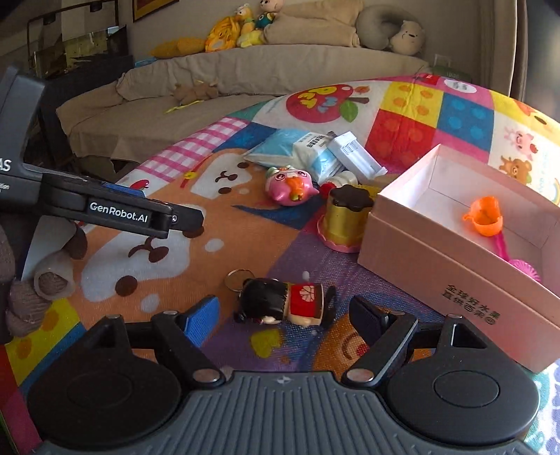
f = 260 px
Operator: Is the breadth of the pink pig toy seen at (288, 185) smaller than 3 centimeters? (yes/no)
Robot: no
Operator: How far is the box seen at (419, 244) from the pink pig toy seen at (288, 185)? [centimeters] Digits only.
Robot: 13.8
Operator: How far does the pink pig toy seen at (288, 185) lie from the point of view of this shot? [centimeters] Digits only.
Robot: 25.2
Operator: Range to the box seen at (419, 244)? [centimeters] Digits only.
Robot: 15.8
